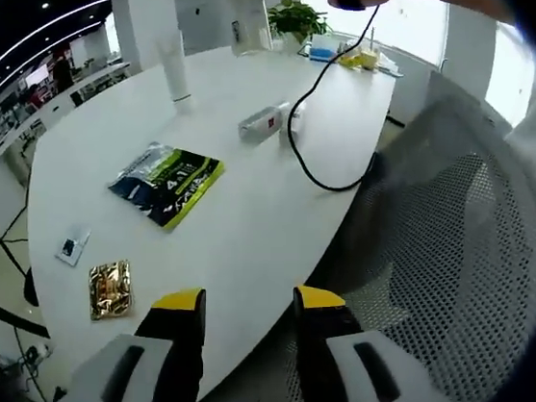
Q1. Would the lens need a longer focus distance for the gold sachet located at (109, 288) than for the white tube?
A) yes
B) no
A1. B

Q2. To slide the white tube away from the small silver-white bottle located at (262, 122), which way should I push it, right or left, from the camera's view?
A) right
B) left
A2. B

Q3. With two side-by-side cameras at this spot, which would have the bigger pixel offset between views: the gold sachet located at (109, 288) or the green-black sachet located at (168, 181)?
A) the green-black sachet
B) the gold sachet
A3. B

Q4. After the wrist spins the camera 180 degrees about its viewing axis, where does the green-black sachet located at (168, 181) appear, left or right?
A) left
B) right
A4. B

Q5. Would a coin placed midway between the green-black sachet located at (168, 181) and the small silver-white bottle located at (262, 122) be on the left of the small silver-white bottle located at (262, 122) in the photo?
A) yes
B) no
A5. A

